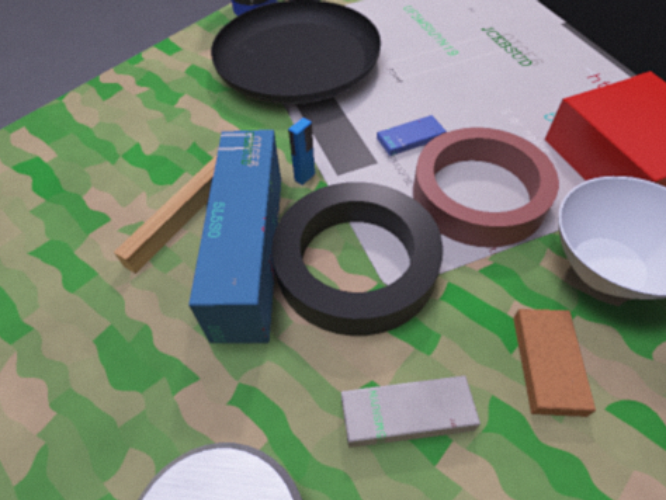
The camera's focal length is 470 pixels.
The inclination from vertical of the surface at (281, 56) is 90°.
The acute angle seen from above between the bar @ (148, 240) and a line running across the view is 58°.
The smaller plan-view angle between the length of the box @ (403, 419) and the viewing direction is 84°.
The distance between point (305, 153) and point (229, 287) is 13.9 centimeters.
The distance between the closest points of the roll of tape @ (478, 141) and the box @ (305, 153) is 7.9 centimeters.
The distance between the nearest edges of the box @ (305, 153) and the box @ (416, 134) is 6.3 centimeters.
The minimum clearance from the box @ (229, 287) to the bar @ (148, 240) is 0.4 centimeters.
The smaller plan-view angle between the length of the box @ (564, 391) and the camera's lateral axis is 87°.
